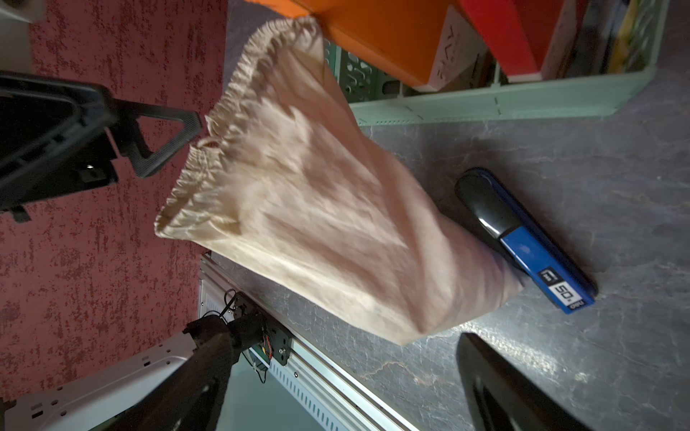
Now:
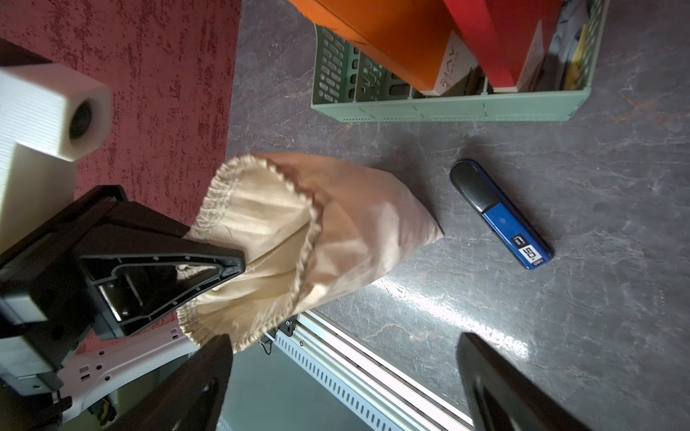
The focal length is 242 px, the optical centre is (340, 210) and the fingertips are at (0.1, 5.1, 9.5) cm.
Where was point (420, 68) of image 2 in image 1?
[407, 56]
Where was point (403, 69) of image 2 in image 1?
[383, 59]
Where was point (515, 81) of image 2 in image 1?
[538, 65]
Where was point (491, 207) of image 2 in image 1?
[510, 230]
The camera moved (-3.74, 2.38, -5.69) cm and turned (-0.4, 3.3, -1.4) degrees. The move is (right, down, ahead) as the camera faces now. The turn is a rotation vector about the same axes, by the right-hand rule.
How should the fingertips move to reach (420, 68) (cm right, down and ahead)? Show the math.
In image 1: (407, 56)
Lens distortion: small
Without the rotation = (407, 56) rotated by (0.4, -3.3, 1.4) degrees = (396, 57)
Disparity in x = 396 - 420 = -24 px
Pixels from centre = 396 - 340 = 56 px
Depth = (focal length · move right - pixels from centre · move ahead) / disparity = (242 · (-3.74) - 56 · (-5.69)) / (-24) = (-905.08 - (-318.64)) / (-24) = -586.44 / (-24) = 24.4 cm
Right of the camera ≈ 8.0 cm
Down from the camera ≈ -13.4 cm
Offset = (right, down, depth) - fingertips = (8.0, -13.4, 24.4) - (0.1, 5.1, 9.5) = (7.9, -18.5, 14.9) cm
Would the fingertips close on that exact spot? no
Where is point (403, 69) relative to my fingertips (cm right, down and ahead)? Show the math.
In image 1: (383, 59)
Lens distortion: small
Without the rotation = (383, 59) rotated by (0.4, -3.3, 1.4) degrees = (373, 59)
Disparity in x = 373 - 403 = -30 px
Pixels from centre = 373 - 340 = 33 px
Depth = (focal length · move right - pixels from centre · move ahead) / disparity = (242 · (-3.74) - 33 · (-5.69)) / (-30) = (-905.08 - (-187.77)) / (-30) = -717.31 / (-30) = 23.9 cm
Right of the camera ≈ 6.2 cm
Down from the camera ≈ -13.0 cm
Offset = (right, down, depth) - fingertips = (6.2, -13.0, 23.9) - (0.1, 5.1, 9.5) = (6.1, -18.1, 14.4) cm
Would the fingertips close on that exact spot? no
